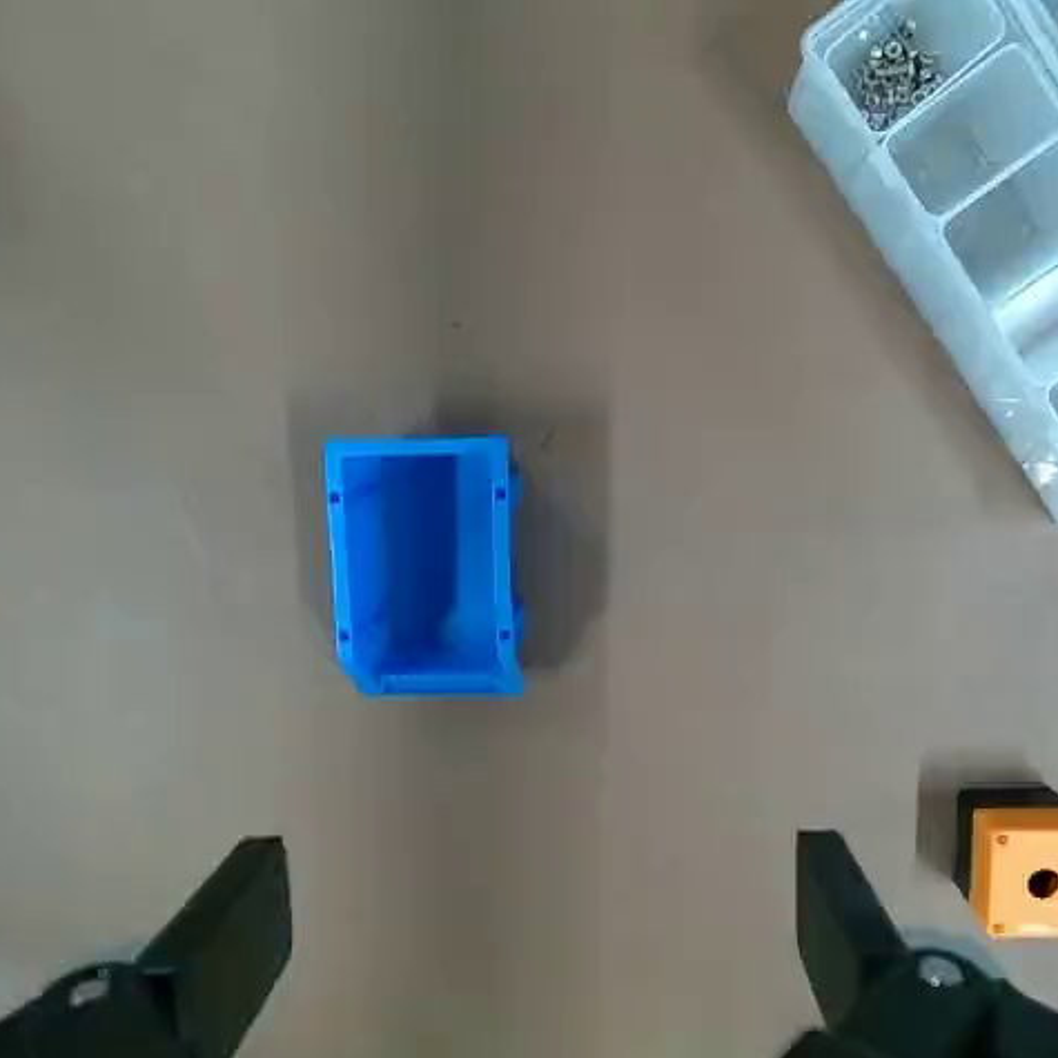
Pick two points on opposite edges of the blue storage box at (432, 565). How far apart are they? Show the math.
Physical span ≈ 11.1 cm
Opposite edges: (333, 569), (511, 563)
Span in pixels = √((511 - 333)² + (569 - 563)²) = 178 px
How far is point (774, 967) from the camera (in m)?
0.650
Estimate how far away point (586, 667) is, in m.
0.622
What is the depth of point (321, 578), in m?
0.620
